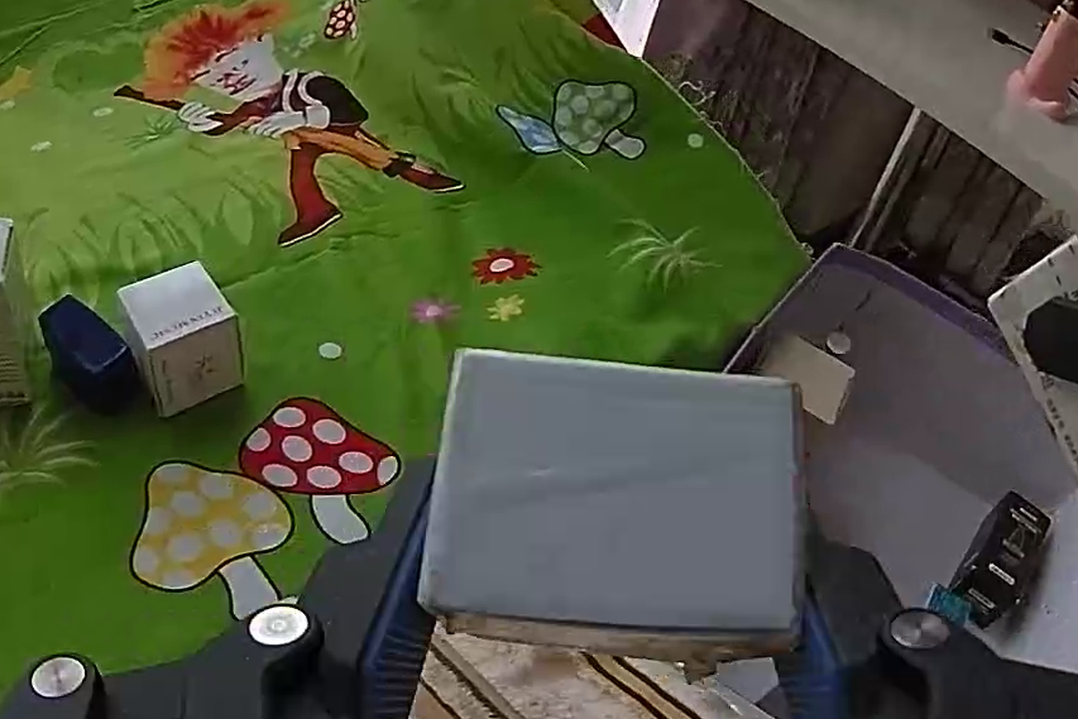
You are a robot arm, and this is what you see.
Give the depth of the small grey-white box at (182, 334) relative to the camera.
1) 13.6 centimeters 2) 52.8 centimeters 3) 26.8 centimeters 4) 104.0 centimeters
3) 26.8 centimeters
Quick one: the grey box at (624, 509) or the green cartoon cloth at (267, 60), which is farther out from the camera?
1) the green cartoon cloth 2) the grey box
1) the green cartoon cloth
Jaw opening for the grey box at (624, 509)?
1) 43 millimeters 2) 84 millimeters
1) 43 millimeters
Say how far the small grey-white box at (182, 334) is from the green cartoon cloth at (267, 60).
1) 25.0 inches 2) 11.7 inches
2) 11.7 inches
